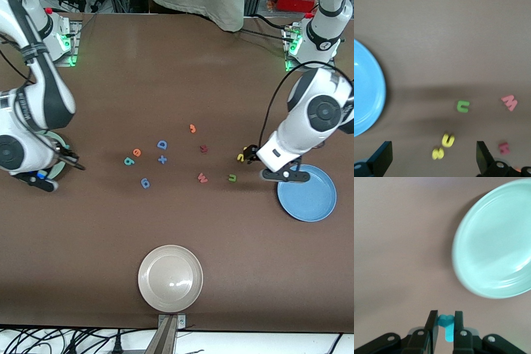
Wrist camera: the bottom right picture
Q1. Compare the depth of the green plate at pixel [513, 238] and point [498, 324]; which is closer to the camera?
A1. green plate at pixel [513, 238]

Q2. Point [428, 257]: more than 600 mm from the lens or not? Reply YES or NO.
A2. NO

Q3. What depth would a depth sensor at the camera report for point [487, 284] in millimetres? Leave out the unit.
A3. 298

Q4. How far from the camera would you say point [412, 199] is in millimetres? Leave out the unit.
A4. 227

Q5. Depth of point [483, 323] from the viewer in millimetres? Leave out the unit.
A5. 369

